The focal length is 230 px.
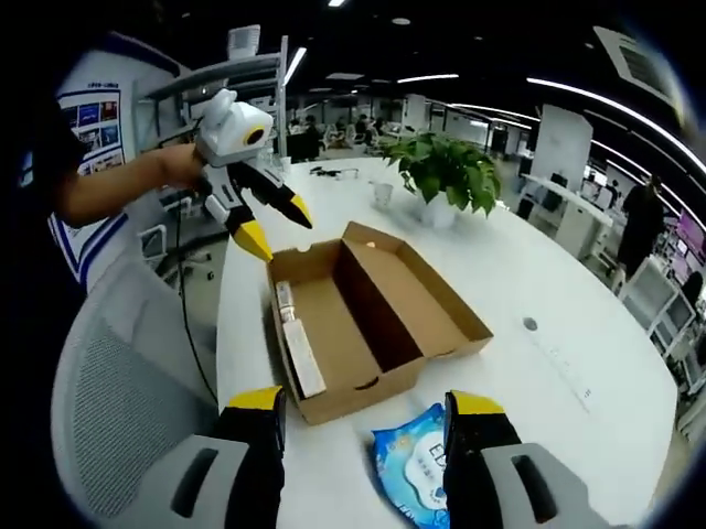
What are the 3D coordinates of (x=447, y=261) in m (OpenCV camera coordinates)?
(0.212, -0.055, 0.564)

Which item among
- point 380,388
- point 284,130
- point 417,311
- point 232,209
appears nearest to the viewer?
point 232,209

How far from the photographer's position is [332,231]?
653 millimetres

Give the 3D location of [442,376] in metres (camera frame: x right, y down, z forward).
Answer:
(0.122, 0.144, 0.326)

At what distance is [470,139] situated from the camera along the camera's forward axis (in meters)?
4.811

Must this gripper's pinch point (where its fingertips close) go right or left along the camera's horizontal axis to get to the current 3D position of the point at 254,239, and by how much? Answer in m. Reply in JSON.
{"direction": "left", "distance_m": 0.116}

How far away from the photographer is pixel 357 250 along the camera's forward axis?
434 millimetres

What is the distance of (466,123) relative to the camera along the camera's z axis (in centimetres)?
466.4

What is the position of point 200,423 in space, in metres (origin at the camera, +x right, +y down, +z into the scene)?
(-0.238, 0.205, 0.231)

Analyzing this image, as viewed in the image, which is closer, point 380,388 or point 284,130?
point 380,388

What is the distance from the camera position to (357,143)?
5.380 m

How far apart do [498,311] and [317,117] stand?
649.6 centimetres

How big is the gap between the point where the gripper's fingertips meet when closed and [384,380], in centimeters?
12.6

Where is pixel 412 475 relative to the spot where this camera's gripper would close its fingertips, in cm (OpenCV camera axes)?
(4.2, 15.8, 6.2)

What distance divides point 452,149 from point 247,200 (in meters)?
0.829

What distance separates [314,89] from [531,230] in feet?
20.810

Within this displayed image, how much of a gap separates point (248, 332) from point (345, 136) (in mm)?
6352

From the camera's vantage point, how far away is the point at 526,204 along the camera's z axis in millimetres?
2965

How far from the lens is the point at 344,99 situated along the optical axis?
475.0cm

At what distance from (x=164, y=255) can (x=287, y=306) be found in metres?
1.584

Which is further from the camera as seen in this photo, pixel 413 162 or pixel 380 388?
pixel 413 162

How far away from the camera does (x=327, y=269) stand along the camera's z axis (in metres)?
0.474

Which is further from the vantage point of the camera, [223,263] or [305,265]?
[223,263]

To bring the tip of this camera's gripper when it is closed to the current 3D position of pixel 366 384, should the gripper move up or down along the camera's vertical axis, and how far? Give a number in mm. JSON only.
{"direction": "down", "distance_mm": 53}

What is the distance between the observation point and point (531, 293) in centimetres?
48.4

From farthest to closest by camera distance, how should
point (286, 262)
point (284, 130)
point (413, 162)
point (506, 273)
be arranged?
1. point (284, 130)
2. point (413, 162)
3. point (506, 273)
4. point (286, 262)

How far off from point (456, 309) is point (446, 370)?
11.6 cm
